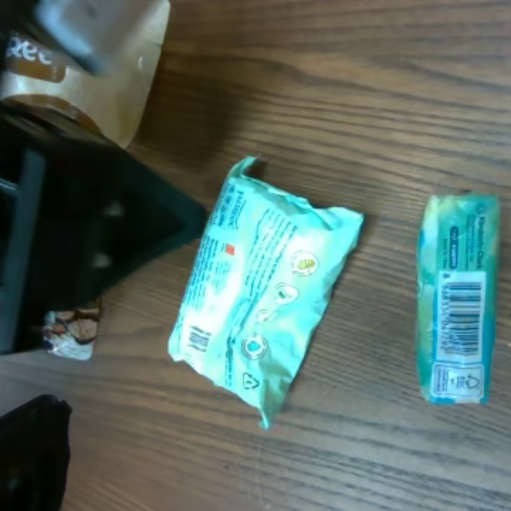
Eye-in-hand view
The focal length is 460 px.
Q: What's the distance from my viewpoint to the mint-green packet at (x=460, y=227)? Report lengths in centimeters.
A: 15.8 cm.
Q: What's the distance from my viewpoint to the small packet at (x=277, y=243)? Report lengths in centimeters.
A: 20.7 cm.
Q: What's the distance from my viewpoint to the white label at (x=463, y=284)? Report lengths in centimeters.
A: 15.9 cm.
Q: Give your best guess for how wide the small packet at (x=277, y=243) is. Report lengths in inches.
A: 2.7 in.
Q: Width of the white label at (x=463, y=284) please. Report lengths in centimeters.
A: 1.6 cm.
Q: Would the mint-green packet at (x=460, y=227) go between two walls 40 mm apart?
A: Yes.
